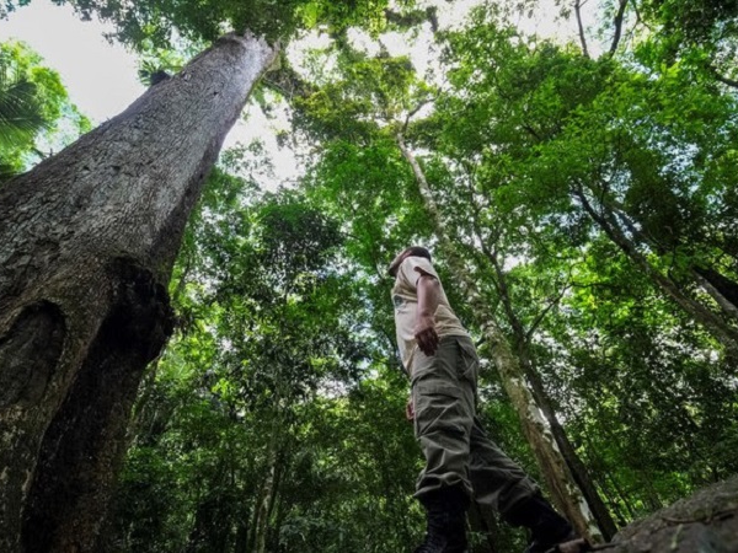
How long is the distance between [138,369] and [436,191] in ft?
33.4

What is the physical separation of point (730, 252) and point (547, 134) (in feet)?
15.8

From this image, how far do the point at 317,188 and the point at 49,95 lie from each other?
37.5 feet

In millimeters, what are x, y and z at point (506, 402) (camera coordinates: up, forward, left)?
(-3454, 11611, -3762)

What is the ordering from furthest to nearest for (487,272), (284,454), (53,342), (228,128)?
(487,272), (284,454), (228,128), (53,342)

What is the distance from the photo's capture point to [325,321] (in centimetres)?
925

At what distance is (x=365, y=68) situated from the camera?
1246cm

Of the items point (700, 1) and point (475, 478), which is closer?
point (475, 478)

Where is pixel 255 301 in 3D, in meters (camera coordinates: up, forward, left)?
(-0.53, 9.03, 2.39)

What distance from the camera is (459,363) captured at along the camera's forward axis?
2.63 metres

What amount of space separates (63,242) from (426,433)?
82.3 inches

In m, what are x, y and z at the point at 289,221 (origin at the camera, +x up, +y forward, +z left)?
(1.19, 9.30, 1.71)

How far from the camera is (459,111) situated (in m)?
11.0

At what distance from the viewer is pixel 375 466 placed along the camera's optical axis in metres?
10.8

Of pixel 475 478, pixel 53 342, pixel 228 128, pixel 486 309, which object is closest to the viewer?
pixel 53 342

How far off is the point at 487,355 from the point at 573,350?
2560 mm

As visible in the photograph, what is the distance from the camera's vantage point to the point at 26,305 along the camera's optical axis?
175cm

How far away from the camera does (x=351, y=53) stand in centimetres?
1443

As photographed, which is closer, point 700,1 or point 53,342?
point 53,342

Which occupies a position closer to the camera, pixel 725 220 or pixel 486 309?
pixel 486 309

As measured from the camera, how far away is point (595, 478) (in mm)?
14056

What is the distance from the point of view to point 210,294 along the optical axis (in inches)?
379

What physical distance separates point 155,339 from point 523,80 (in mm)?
10469
